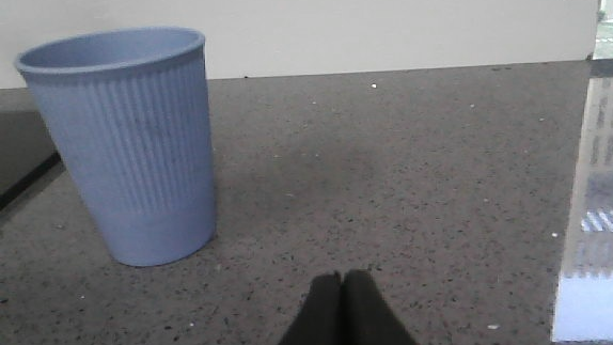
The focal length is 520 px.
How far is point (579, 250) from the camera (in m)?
0.258
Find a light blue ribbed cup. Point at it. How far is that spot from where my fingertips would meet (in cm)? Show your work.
Where the fingertips would meet: at (348, 311), depth ≈ 11.7 cm
Light blue ribbed cup: at (122, 95), depth ≈ 21.7 cm
Forward = object depth - fingertip depth = 21.7 - 11.7 = 10.0 cm
Right of the fingertips ≈ -9.3 cm
Down from the fingertips ≈ -6.2 cm
Total distance = √(forward² + right² + down²) = √(10.0² + (-9.3)² + (-6.2)²) = 15.0 cm
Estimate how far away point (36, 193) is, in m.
0.352
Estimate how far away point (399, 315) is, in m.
0.224
